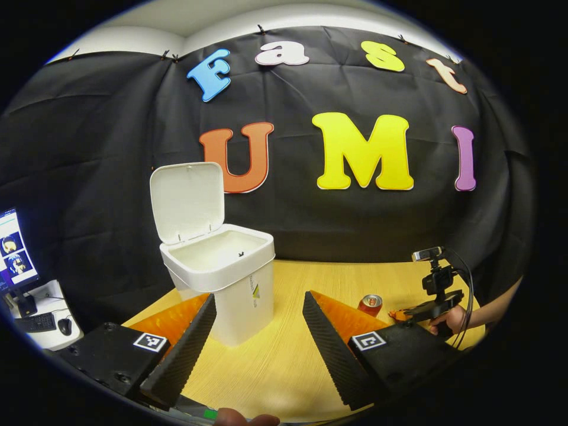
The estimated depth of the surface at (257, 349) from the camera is 33.6cm.
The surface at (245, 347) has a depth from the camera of 34.1cm.
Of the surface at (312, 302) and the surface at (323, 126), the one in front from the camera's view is the surface at (312, 302).
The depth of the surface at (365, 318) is 9.5cm.
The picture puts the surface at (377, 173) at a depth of 58.6cm.
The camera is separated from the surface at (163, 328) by 7.2cm.
